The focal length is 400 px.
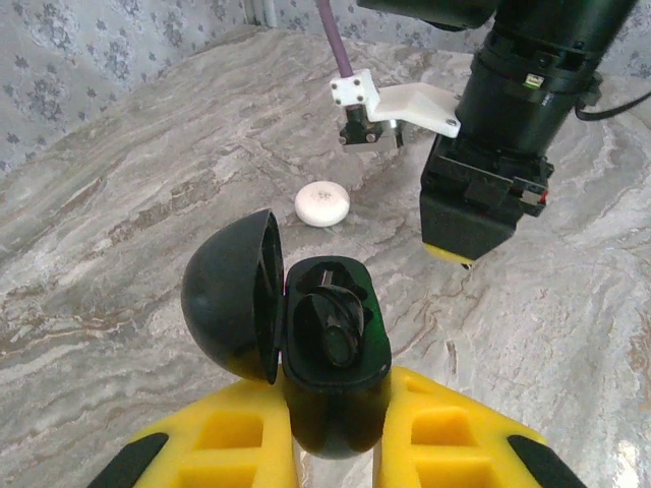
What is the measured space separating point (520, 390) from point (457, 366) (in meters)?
0.040

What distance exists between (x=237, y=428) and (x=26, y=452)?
0.870ft

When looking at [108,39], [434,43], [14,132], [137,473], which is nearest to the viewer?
[137,473]

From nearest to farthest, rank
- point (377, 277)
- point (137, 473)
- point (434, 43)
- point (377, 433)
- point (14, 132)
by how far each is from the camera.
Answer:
point (137, 473) → point (377, 433) → point (377, 277) → point (14, 132) → point (434, 43)

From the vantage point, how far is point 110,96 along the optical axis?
557mm

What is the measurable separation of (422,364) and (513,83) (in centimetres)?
17.8

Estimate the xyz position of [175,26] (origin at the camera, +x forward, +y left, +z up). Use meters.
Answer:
(0.619, 0.243, 0.341)

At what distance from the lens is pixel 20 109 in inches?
18.29

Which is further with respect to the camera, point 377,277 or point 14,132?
point 14,132

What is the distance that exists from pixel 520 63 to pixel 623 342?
0.204 m

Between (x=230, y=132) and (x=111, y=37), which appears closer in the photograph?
(x=230, y=132)

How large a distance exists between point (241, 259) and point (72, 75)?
1.895ft

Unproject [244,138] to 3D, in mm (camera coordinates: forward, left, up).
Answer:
(460, 99, 122)

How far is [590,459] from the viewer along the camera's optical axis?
0.224m

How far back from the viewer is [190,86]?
55.7cm

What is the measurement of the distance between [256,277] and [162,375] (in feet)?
0.799

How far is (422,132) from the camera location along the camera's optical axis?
1.466 ft

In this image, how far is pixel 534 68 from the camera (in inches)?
7.33

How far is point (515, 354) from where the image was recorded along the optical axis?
0.879 feet

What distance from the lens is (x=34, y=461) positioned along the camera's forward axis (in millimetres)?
242

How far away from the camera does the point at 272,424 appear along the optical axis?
0.064m

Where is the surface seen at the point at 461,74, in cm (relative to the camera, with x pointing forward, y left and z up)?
(53.1, -17.5, 22.7)

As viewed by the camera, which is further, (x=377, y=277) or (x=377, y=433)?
(x=377, y=277)
